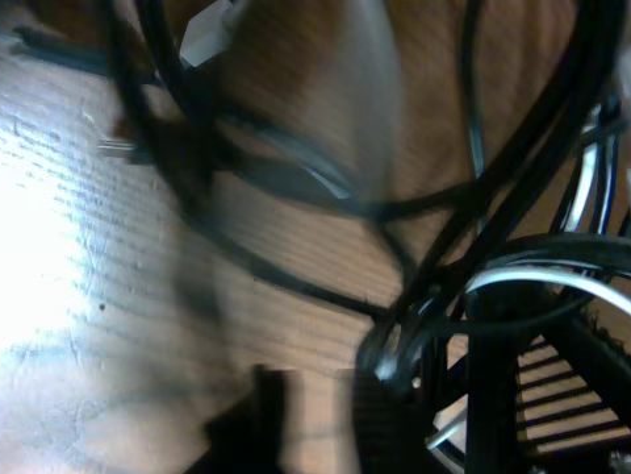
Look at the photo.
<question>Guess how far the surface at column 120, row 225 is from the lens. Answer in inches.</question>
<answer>5.6 inches</answer>
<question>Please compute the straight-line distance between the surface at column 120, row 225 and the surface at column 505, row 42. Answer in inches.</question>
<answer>6.1 inches</answer>
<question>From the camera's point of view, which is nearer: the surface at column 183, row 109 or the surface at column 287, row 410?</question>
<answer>the surface at column 183, row 109</answer>
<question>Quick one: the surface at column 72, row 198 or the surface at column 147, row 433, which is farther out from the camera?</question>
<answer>the surface at column 147, row 433</answer>
